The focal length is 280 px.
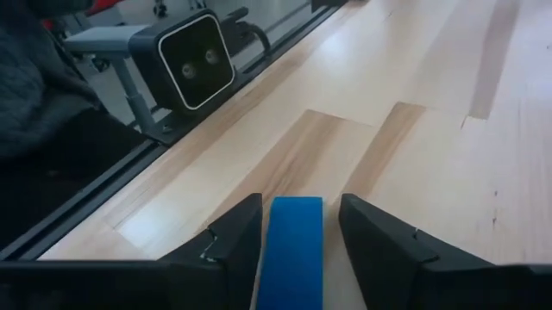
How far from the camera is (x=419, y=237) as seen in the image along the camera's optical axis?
70 millimetres

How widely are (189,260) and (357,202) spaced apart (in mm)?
59

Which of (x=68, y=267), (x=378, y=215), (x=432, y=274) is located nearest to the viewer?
(x=68, y=267)

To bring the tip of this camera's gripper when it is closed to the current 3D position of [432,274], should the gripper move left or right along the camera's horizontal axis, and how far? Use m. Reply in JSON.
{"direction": "right", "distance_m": 0.020}

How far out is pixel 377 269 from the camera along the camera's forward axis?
0.077m

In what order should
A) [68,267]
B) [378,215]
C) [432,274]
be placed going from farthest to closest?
[378,215]
[432,274]
[68,267]

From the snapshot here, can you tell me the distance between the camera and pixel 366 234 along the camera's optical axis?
83mm

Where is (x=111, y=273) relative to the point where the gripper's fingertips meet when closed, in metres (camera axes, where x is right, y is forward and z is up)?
(-0.031, -0.075, 0.004)

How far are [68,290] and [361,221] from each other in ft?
0.241

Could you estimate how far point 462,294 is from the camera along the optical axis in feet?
0.156

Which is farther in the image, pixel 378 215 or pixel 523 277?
pixel 378 215

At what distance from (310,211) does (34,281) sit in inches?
3.53

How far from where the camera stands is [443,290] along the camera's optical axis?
0.052 metres

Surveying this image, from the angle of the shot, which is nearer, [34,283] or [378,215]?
[34,283]

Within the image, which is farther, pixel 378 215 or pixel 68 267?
pixel 378 215

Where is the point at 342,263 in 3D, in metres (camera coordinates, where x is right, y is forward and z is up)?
(0.024, 0.102, -0.039)

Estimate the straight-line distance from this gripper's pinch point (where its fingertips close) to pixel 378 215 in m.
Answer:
0.032

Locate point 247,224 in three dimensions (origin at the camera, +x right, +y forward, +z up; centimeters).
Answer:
(-0.8, 7.7, -1.9)

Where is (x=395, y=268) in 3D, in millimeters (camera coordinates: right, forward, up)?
(29, 68, -27)

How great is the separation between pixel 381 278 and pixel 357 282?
2.0cm

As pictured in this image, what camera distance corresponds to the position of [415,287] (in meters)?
0.061

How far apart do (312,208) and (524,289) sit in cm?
7.8

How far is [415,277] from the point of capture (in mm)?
60

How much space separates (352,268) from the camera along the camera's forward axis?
9.7 cm

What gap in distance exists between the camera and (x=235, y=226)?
0.074 m
